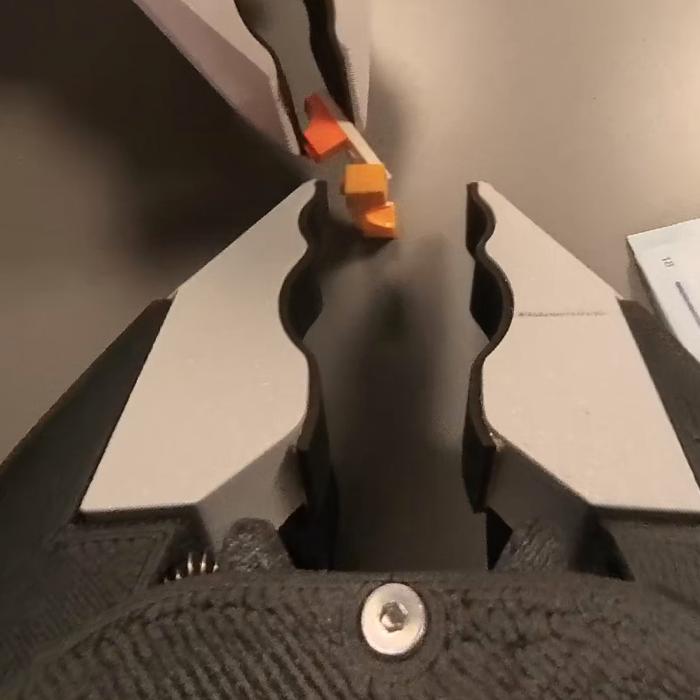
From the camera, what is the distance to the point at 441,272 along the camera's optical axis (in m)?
0.156

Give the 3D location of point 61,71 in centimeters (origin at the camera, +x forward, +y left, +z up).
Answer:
(19.3, 10.4, 10.3)

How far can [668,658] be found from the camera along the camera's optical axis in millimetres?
52

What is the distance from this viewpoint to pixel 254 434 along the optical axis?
0.077m

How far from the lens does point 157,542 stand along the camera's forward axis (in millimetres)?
68

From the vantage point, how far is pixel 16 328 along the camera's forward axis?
0.578ft

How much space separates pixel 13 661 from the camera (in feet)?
0.201

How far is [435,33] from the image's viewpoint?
0.170 m

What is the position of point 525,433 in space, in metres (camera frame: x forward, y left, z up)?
(0.073, -0.023, -0.010)

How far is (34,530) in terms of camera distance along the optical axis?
0.230 ft

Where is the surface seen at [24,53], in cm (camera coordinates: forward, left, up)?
(19.7, 12.0, 11.2)

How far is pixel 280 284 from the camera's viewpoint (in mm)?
99
